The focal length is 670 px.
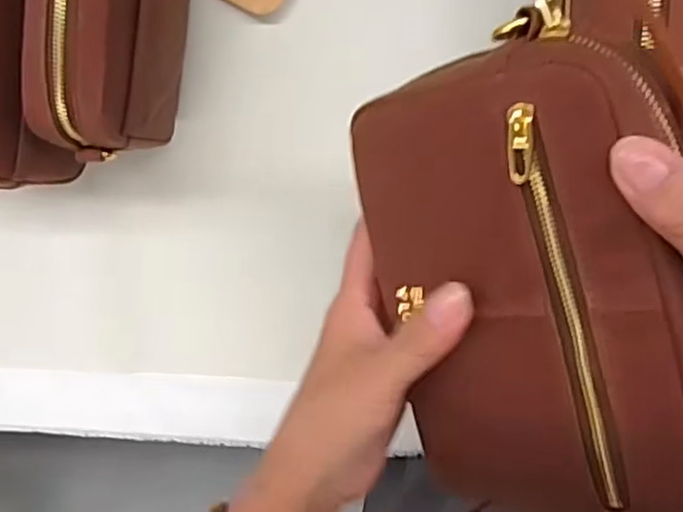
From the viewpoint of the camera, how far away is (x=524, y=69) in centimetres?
23.5

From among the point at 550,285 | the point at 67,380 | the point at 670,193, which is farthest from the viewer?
the point at 67,380

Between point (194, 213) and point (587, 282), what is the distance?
1.036 ft

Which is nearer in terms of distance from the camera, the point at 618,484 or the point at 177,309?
the point at 618,484

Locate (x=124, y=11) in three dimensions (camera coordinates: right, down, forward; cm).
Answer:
(-12.0, -13.5, 35.4)

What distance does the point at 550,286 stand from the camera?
0.838 ft

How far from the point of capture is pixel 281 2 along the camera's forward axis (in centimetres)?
44.1

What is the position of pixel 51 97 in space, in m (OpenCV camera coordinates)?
(-0.156, -0.086, 0.349)

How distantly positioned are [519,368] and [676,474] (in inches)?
2.43

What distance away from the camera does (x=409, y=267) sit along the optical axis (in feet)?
0.96

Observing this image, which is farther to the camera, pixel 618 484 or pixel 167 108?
pixel 167 108

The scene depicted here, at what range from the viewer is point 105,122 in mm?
358

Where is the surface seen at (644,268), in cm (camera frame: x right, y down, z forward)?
(10.3, 0.3, 23.7)

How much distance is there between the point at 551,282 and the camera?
255 millimetres

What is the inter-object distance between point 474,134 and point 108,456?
2.06m

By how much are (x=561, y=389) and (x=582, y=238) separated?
6.0cm

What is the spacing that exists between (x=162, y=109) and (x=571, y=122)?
280 mm

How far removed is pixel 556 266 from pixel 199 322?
0.35 meters

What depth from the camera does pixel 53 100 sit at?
0.35 metres

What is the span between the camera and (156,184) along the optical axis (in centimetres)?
47.9

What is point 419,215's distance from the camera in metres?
0.28

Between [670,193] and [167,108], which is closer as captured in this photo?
[670,193]

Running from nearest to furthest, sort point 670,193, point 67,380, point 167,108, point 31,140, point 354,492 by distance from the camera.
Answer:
point 670,193
point 354,492
point 31,140
point 167,108
point 67,380
